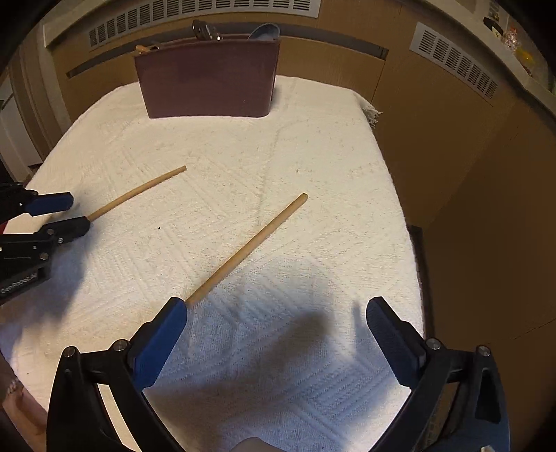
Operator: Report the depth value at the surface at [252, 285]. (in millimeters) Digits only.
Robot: 132
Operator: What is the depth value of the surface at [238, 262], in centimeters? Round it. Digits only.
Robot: 14
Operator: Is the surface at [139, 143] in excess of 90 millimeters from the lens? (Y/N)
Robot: Y.
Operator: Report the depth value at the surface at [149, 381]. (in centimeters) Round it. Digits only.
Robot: 6
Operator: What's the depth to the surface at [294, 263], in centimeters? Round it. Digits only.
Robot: 14
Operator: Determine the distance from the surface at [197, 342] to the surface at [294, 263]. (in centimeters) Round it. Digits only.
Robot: 8
